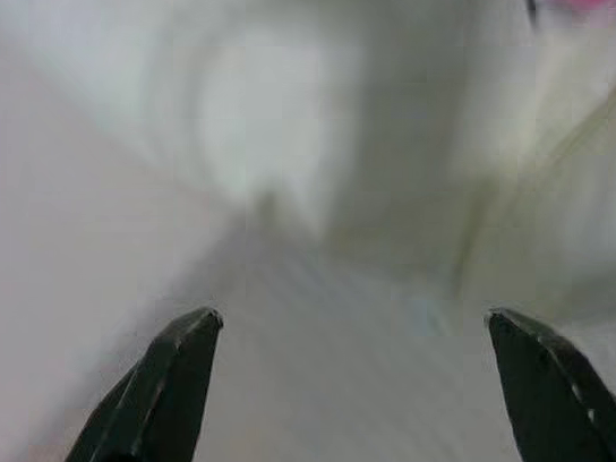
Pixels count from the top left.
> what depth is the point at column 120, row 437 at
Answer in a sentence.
The camera is separated from the point at column 120, row 437 by 6.8 centimetres.
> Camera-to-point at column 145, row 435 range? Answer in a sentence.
The depth of the point at column 145, row 435 is 7.0 centimetres.
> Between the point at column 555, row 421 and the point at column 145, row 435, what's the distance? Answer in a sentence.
The segment joining the point at column 555, row 421 and the point at column 145, row 435 has a length of 7.0 centimetres.
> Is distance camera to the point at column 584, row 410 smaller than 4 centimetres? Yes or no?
no
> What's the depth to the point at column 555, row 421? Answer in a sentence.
The range from the camera to the point at column 555, row 421 is 7.9 centimetres.
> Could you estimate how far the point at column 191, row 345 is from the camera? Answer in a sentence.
The image puts the point at column 191, row 345 at a depth of 9.2 centimetres.
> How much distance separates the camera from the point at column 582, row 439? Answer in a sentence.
From the viewpoint of this photo, the point at column 582, row 439 is 7.2 centimetres away.
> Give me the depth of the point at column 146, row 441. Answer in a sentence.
The distance between the camera and the point at column 146, row 441 comes out to 7.0 centimetres.
